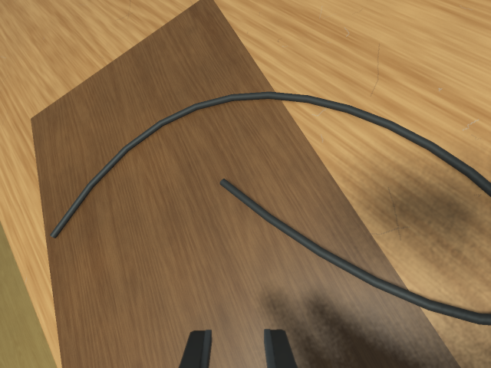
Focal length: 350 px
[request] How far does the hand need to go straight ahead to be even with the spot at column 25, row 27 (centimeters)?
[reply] 32.4 cm
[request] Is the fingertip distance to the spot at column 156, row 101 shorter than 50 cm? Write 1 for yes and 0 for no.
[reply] 1
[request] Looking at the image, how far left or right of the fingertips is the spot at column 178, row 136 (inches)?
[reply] left 1.7 in
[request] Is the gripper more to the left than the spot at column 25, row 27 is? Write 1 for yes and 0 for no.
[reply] 0
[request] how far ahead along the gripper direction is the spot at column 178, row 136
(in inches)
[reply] 5.8 in
